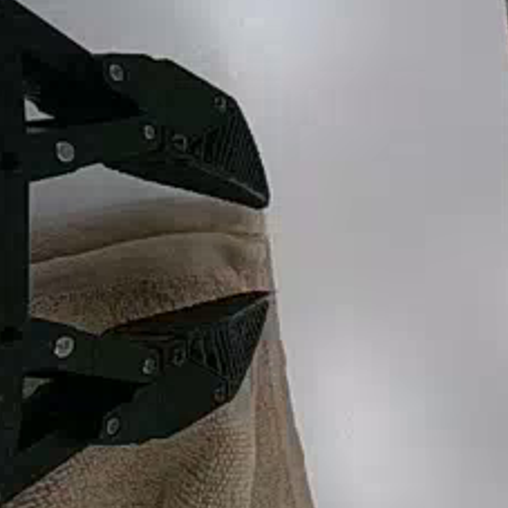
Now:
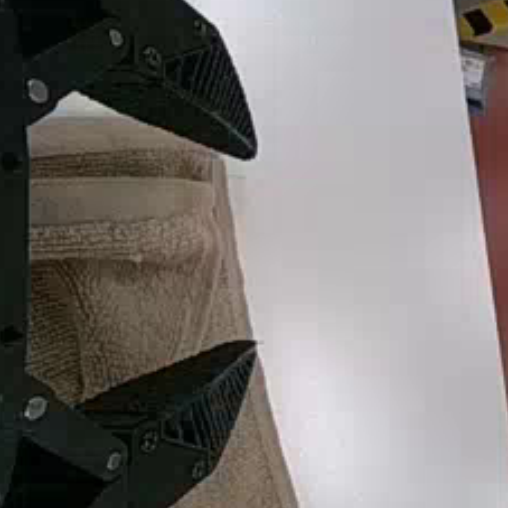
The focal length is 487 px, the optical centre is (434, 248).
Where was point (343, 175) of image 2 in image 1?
[396, 217]
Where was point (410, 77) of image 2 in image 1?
[465, 112]
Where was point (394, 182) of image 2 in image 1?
[448, 221]
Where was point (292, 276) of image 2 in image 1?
[343, 323]
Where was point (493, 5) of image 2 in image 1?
out of view
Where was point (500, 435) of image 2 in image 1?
out of view
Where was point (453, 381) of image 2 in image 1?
[503, 424]
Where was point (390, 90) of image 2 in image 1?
[445, 127]
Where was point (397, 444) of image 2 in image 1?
[445, 492]
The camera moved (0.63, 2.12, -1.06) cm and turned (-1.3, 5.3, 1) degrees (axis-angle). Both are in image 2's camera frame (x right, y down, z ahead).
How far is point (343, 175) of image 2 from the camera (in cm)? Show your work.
Same point in image 1: (396, 217)
Lens distortion: small
With the camera's turn undone = (396, 217) rotated by (1.3, -5.3, -1) degrees = (349, 207)
Parallax in y = 207 - 175 = 32 px
Pixels from centre = 207 - 248 = -41 px
Depth = (focal length * move down - pixels from centre * move ahead) / parallax = (487 * 2.12 - (-41) * (-1.06)) / 32 = (1032.44 - 43.46) / 32 = 988.98 / 32 = 30.9 cm
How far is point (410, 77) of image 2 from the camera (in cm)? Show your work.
Same point in image 1: (465, 112)
Lens distortion: small
With the camera's turn undone = (465, 112) rotated by (1.3, -5.3, -1) degrees = (417, 100)
Parallax in y = 100 - 77 = 23 px
Pixels from centre = 100 - 248 = -148 px
Depth = (focal length * move down - pixels from centre * move ahead) / parallax = (487 * 2.12 - (-148) * (-1.06)) / 23 = (1032.44 - 156.88) / 23 = 875.56 / 23 = 38.1 cm
